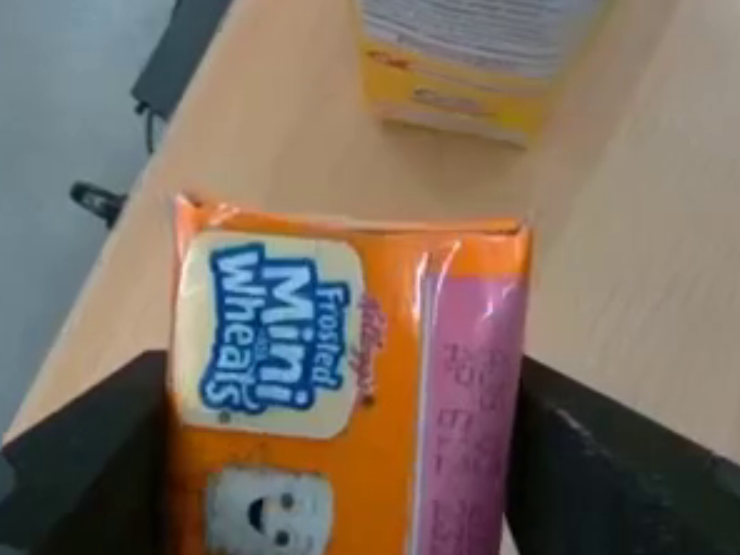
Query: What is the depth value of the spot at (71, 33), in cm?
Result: 129.7 cm
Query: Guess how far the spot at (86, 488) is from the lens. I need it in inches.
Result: 2.6 in
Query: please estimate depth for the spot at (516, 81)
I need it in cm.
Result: 15.7 cm
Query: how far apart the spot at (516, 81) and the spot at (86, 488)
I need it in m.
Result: 0.117 m
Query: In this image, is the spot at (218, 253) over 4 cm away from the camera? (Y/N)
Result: Y
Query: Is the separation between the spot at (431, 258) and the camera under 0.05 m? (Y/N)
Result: N
